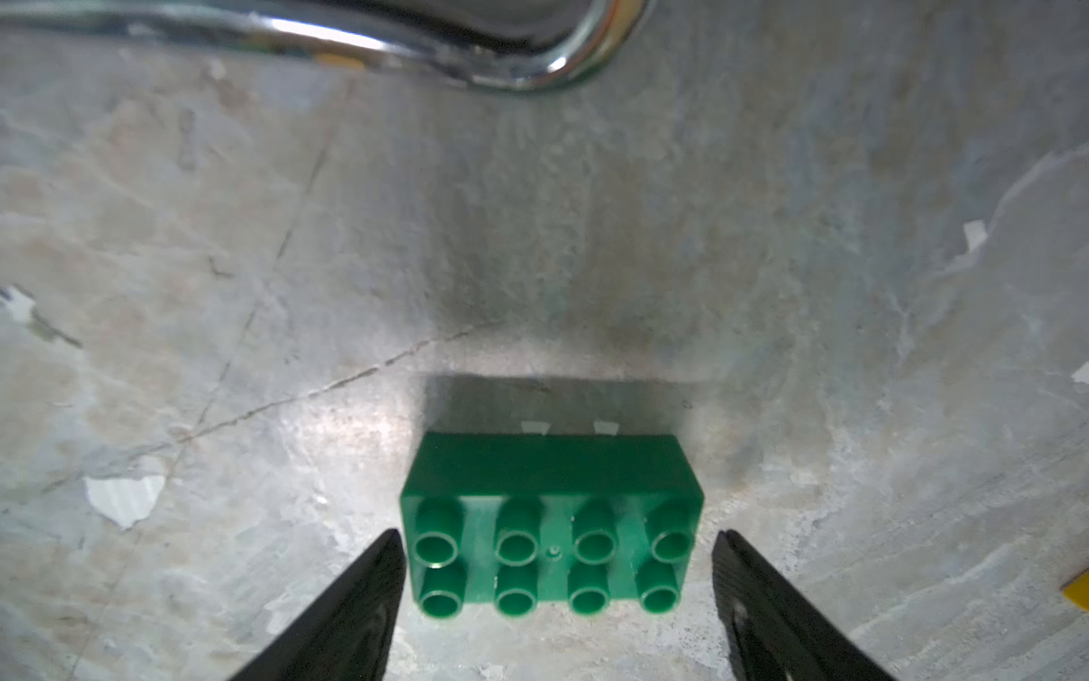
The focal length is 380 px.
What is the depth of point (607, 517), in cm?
8.0
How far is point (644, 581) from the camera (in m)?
0.085
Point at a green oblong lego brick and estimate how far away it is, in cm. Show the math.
Location: (551, 525)
Opposite edges: (403, 524), (697, 528)
Span in the image = √((697 - 403)² + (528 - 524)²) = 294 px
True span ≈ 6.1 cm
Distance = focal length × true span / span in the image = 380 × 6.1 / 294 = 7.9 cm
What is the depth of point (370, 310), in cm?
8.2
